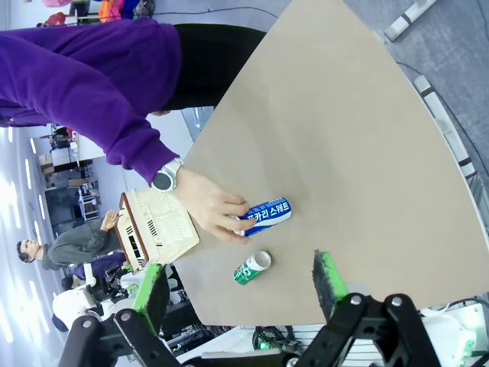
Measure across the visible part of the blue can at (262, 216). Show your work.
Physical size ≈ 4.7 cm
Edges: (257, 205), (267, 227)
Size in pixels = √((267 - 257)² + (227 - 205)²) = 24 px
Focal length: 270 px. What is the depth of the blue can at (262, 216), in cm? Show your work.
Depth = focal length × physical size / size in pixels = 270 × 4.7 / 24 = 52.9 cm
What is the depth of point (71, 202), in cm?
581.3
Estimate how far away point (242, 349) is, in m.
1.001
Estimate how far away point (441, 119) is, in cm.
83.9
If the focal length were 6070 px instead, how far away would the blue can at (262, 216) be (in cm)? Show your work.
Depth = focal length × physical size / size in pixels = 6070 × 4.7 / 24 = 1188.7 cm
